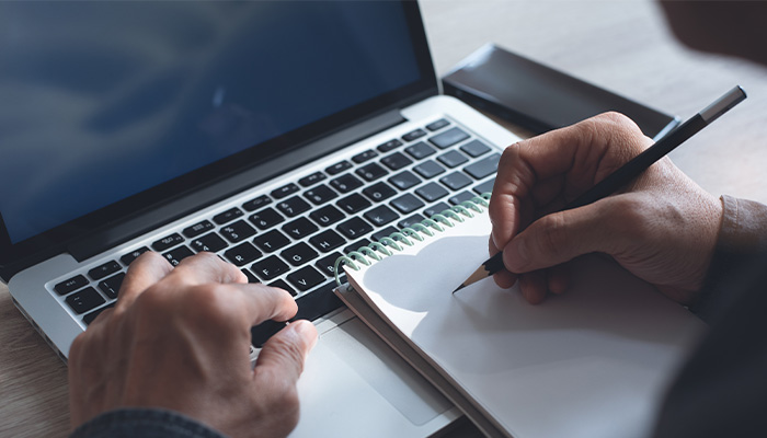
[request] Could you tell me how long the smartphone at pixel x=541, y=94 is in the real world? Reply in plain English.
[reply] Roughly 14.8 cm at its longest.
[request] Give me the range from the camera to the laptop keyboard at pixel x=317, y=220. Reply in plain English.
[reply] Estimated at 60.0 cm.
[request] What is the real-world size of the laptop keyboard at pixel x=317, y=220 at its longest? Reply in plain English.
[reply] Maybe 24.5 cm.
